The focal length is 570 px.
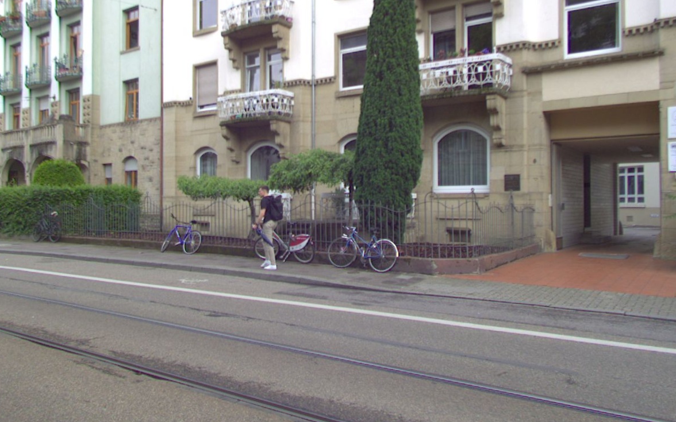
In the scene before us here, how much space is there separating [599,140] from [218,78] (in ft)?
46.8

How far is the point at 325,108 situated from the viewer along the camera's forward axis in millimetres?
20752

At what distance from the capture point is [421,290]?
10.7 meters

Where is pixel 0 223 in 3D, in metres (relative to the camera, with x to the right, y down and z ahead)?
(-13.72, 0.49, 21.97)

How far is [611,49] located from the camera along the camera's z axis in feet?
53.0

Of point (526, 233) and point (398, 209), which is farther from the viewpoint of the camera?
point (526, 233)

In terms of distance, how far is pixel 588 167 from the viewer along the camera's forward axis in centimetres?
2278

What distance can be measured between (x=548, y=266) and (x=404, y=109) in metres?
4.65

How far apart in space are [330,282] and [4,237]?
54.2 feet

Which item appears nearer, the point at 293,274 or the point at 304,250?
the point at 293,274

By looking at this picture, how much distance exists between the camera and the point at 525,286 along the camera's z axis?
1078 centimetres

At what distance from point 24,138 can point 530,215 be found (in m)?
24.7

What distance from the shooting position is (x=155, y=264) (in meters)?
13.5

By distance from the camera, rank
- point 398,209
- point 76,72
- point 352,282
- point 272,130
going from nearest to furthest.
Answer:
point 352,282 → point 398,209 → point 272,130 → point 76,72

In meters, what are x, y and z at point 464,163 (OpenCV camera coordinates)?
(3.89, -1.43, 18.40)

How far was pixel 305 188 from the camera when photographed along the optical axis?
16703mm

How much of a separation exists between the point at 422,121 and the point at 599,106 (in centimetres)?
583

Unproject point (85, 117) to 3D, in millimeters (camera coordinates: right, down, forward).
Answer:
(-12759, -4590, 27657)

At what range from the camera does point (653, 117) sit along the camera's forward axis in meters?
16.0

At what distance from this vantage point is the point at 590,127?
55.1 feet

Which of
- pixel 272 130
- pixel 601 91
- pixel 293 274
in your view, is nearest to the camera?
pixel 293 274

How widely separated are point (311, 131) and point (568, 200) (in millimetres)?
8796
